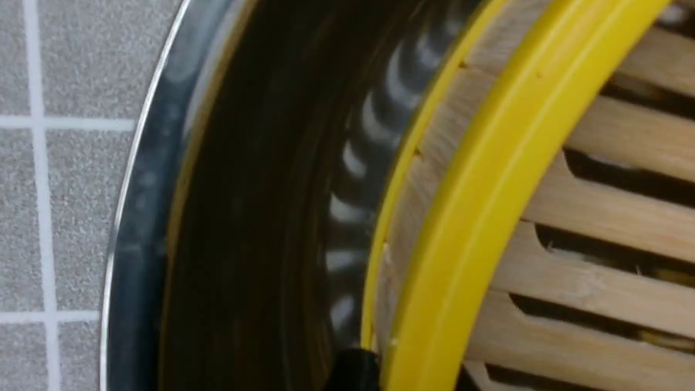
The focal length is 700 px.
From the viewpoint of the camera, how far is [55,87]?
168 mm

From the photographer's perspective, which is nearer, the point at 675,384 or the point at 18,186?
the point at 675,384

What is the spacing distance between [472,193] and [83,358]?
139 millimetres

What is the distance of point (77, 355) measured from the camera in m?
0.178

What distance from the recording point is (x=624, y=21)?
67 mm

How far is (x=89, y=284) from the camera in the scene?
0.575ft

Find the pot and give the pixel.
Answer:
[134, 279]

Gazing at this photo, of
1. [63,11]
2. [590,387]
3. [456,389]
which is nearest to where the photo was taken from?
[456,389]

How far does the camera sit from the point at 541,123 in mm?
70

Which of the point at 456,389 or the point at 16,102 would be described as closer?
the point at 456,389

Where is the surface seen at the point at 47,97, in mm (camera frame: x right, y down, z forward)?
(-70, -23, 168)

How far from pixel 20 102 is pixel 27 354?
0.199ft

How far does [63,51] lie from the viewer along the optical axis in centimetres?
16.7

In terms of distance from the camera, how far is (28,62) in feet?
0.544

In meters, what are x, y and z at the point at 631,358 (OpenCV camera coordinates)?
(0.050, 0.029, 0.121)

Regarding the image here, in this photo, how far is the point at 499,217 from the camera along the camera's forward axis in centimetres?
7.3

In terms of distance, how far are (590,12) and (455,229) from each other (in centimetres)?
2.5
